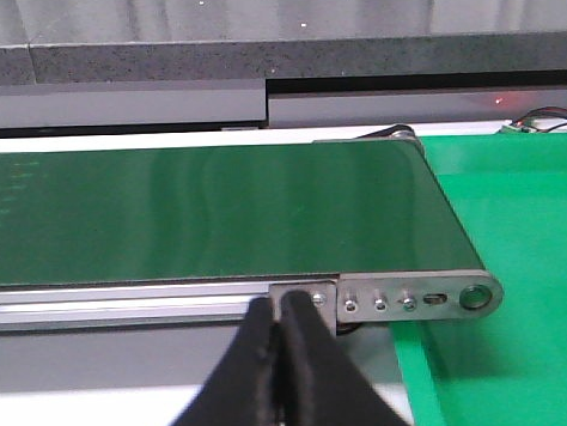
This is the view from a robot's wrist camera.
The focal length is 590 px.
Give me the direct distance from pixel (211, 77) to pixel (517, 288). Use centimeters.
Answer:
approximately 33.2 cm
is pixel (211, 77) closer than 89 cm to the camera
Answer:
yes
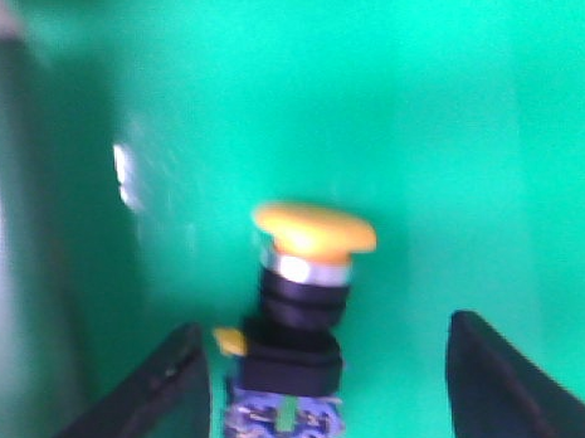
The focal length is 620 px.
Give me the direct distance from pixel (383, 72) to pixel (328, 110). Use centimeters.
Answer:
approximately 2.2 cm
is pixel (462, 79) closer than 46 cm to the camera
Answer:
yes
